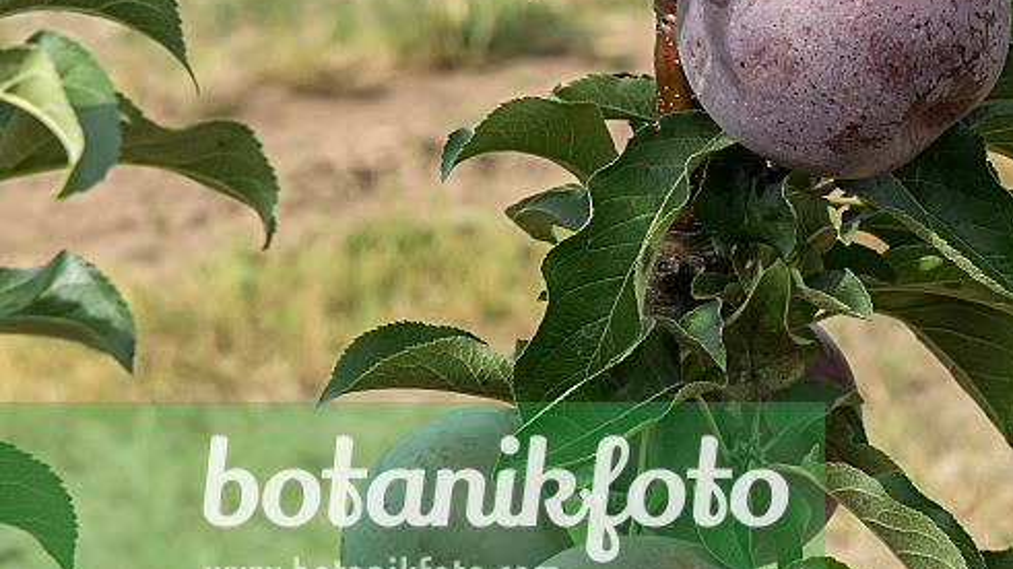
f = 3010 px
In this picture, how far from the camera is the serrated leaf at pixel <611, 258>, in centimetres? About 74.1 cm
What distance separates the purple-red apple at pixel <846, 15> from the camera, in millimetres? About 708 mm
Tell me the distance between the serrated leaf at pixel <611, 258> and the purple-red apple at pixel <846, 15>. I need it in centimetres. About 8.8 cm
